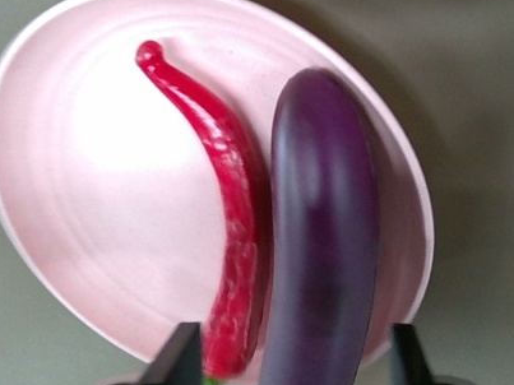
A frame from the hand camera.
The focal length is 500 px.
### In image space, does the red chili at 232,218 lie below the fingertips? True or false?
False

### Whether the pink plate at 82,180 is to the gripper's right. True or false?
False

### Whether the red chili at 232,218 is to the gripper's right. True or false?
False

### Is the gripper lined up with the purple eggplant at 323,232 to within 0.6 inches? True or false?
False

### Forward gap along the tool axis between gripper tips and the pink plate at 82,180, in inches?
2.9 inches

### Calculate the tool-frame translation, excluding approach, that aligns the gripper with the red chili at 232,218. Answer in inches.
1.1 inches left and 1.3 inches up

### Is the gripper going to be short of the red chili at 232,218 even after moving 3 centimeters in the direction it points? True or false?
True

